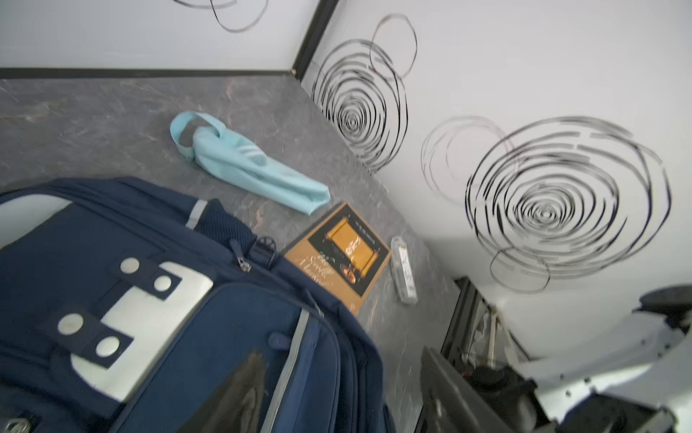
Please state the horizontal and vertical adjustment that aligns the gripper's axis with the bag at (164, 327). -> It's 17.1cm left and 10.2cm down.
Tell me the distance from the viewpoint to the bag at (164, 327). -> About 23.3cm.
